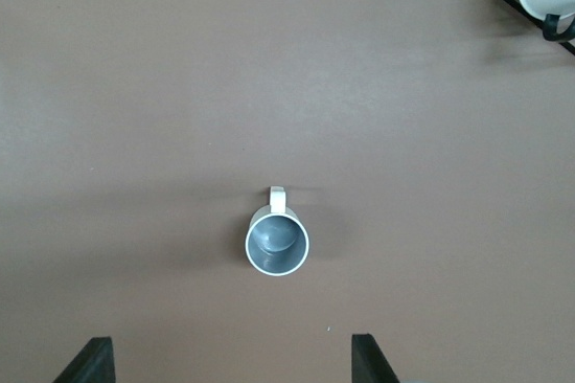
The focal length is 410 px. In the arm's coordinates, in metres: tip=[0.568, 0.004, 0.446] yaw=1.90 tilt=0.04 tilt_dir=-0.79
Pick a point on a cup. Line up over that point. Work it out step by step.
Cup: pixel (277, 240)
Spot straight below the gripper: (260, 195)
Error right in the picture ≈ 0.025 m
Error up in the picture ≈ -0.067 m
Picture right, in the arm's axes = (cos(yaw), sin(yaw)) = (cos(1.90), sin(1.90)) = (-0.323, 0.946)
Picture up, in the arm's axes = (-sin(yaw), cos(yaw)) = (-0.946, -0.323)
Move = error right × picture right + error up × picture up = 0.025 × (-0.323, 0.946) + (-0.067) × (-0.946, -0.323) = (0.055, 0.045) m
New position = tip + move = (0.568, 0.004) + (0.055, 0.045) = (0.623, 0.049) m
Distance to move = √(0.055² + 0.045²) = 0.071 m
Lined up to begin with (within 0.02 m)? 0.071 ≥ 0.02, so no
